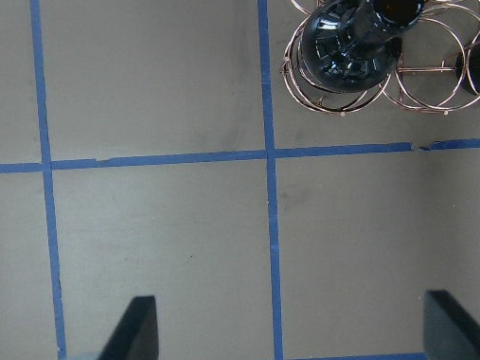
The alignment correction needed for the bottle at x=350, y=41 in the end effector's frame is 1.9 inches to the right and 4.4 inches up.
Only counting the approach direction, the bottle at x=350, y=41 is forward of the fingertip plane by 5.0 inches.
